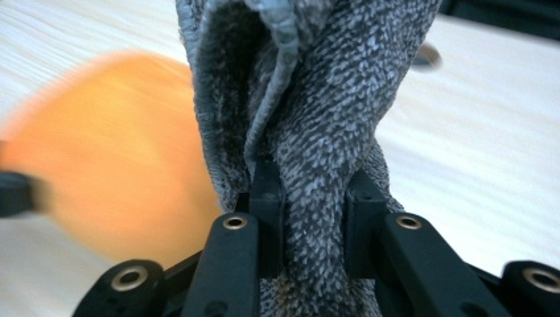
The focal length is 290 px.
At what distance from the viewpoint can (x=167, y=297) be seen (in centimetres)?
6.2

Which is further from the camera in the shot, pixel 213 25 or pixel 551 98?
pixel 551 98

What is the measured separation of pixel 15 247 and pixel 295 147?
0.785 ft

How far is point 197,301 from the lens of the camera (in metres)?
0.046

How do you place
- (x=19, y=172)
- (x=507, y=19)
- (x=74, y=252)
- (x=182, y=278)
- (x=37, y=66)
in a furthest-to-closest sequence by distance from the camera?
1. (x=507, y=19)
2. (x=37, y=66)
3. (x=74, y=252)
4. (x=19, y=172)
5. (x=182, y=278)

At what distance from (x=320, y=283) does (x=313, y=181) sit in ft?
0.084

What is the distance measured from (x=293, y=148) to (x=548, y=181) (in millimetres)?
256

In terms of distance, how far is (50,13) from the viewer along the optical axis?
37.0cm

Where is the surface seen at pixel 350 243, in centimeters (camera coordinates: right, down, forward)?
(1.8, 2.2, 7.4)

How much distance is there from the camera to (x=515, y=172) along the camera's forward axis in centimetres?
23.0

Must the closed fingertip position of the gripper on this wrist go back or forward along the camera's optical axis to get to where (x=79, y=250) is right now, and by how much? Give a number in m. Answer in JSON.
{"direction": "forward", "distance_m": 0.089}

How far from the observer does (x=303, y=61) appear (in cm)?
7.6

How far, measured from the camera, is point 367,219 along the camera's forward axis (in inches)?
2.87

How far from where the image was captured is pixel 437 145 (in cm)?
24.6

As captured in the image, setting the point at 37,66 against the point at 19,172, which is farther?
the point at 37,66

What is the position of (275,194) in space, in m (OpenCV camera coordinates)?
(-0.001, 0.009, 0.072)

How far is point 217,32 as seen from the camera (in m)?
0.072

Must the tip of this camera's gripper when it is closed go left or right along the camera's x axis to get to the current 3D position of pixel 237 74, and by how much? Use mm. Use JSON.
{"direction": "left", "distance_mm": 21}

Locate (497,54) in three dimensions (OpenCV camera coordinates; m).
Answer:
(0.239, -0.113, 0.312)

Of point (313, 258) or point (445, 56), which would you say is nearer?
point (313, 258)

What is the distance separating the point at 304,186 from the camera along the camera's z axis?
7.5 cm

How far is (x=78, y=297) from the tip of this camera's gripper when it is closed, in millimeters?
178

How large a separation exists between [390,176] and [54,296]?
251 mm

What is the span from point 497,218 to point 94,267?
0.946 ft

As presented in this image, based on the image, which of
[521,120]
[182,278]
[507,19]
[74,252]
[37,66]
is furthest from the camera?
[507,19]

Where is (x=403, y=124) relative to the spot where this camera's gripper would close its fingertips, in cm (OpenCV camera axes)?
(10.3, -3.7, 14.7)

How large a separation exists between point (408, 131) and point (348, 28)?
209 millimetres
